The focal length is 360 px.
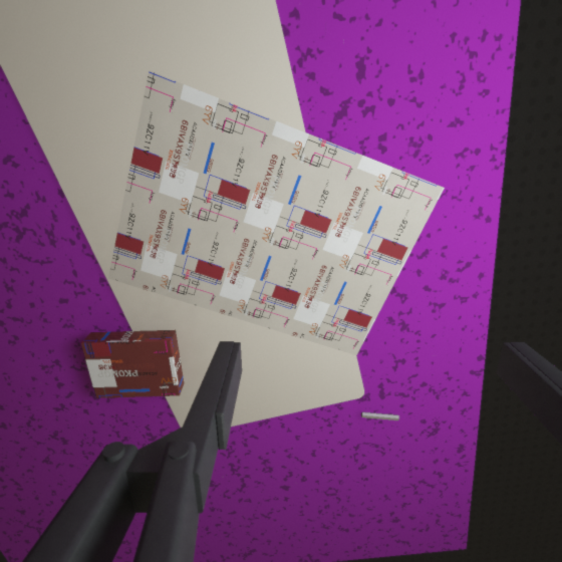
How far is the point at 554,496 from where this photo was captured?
176.1cm

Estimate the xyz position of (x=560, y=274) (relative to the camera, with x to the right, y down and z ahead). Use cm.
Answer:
(102.2, -2.4, 131.1)

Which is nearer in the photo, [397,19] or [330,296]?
[397,19]

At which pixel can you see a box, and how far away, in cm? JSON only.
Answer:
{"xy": [133, 363], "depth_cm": 40.4}

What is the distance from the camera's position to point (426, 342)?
16.90 inches

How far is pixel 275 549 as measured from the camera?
0.57 m

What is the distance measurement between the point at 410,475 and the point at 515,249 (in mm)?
1070

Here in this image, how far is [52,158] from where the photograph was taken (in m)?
0.34

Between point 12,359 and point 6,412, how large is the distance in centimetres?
8.7

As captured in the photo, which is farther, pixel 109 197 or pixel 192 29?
pixel 109 197

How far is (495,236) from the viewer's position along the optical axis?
38.0 centimetres

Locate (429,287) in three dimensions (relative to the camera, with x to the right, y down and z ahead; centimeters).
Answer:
(16.6, 0.7, 40.2)

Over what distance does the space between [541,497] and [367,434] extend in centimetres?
193.0

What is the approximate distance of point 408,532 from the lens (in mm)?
561

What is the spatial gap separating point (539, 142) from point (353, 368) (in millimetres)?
1149

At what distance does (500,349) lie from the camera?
143.3 centimetres

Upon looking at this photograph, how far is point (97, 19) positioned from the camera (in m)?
0.30

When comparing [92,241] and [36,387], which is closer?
[92,241]
